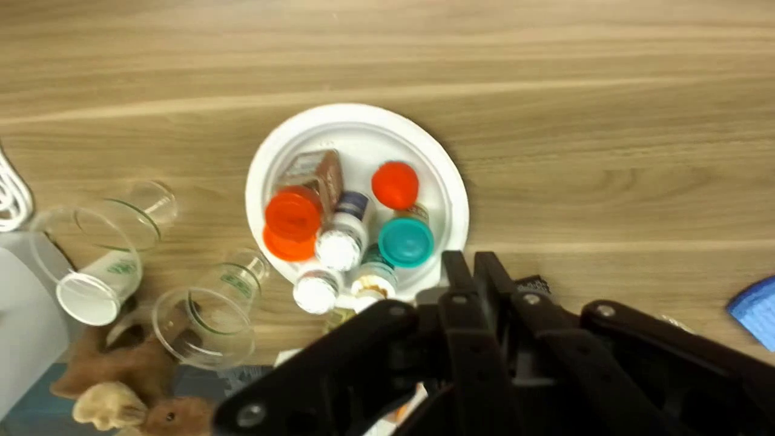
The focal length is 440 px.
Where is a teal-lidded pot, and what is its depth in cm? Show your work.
Position in the image: (404, 234)
Opposite edges: (399, 210), (412, 267)
Size in pixels = sqrt((412 - 399)^2 + (267 - 210)^2) = 58 px
True size: about 5.4 cm
Depth = focal length * true size / size in pixels = 440 * 5.4 / 58 = 41.0 cm
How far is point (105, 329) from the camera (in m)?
0.502
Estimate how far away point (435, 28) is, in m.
0.370
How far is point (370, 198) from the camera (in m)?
0.445
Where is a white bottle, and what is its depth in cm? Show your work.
Position in the image: (318, 285)
Opposite edges: (297, 280), (337, 297)
Size in pixels = sqrt((337 - 297)^2 + (297 - 280)^2) = 43 px
True size: about 4.0 cm
Depth = focal length * true size / size in pixels = 440 * 4.0 / 43 = 40.9 cm
